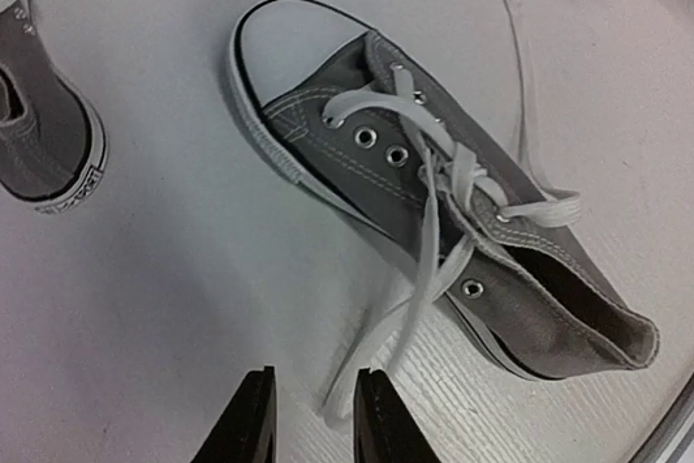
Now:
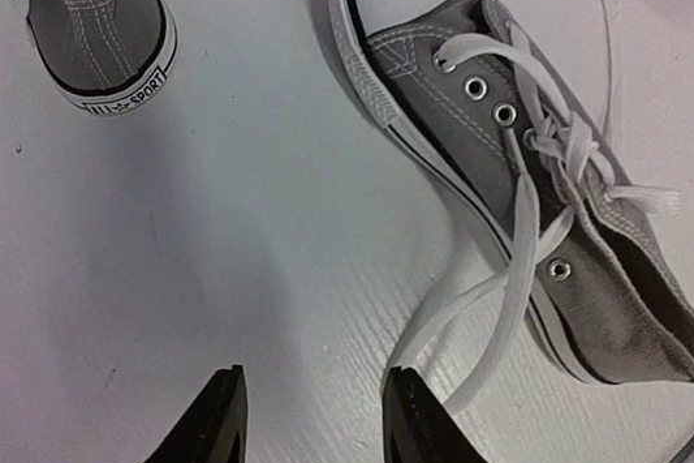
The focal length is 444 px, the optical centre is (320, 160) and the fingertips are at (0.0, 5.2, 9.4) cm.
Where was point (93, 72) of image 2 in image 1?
[35, 183]
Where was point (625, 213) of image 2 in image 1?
[526, 228]
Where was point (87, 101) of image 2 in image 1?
[39, 205]
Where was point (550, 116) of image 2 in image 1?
[435, 153]
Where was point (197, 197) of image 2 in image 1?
[146, 273]
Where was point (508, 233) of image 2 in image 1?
[416, 263]
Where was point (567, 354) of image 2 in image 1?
[504, 359]
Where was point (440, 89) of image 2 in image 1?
[332, 145]
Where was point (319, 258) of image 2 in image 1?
[261, 306]
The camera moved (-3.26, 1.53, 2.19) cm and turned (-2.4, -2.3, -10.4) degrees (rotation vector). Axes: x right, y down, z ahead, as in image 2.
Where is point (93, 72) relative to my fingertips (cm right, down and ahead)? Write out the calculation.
Same point in image 1: (35, 183)
Lens distortion: too large to triangulate
Estimated depth ≈ 16.0 cm
Right of the camera ≈ -9.1 cm
Down from the camera ≈ -3.5 cm
Offset = (right, down, depth) − fingertips = (-9.1, -3.5, 16.0) − (0.0, 5.2, 9.4) = (-9.1, -8.7, 6.6) cm
Would closing now pinch that exact spot? no
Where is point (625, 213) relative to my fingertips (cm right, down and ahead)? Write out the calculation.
Same point in image 1: (526, 228)
Lens distortion: too large to triangulate
Estimated depth ≈ 13.5 cm
Right of the camera ≈ 11.1 cm
Down from the camera ≈ 1.9 cm
Offset = (right, down, depth) − fingertips = (11.1, 1.9, 13.5) − (0.0, 5.2, 9.4) = (11.1, -3.3, 4.1) cm
Would closing now pinch that exact spot? no
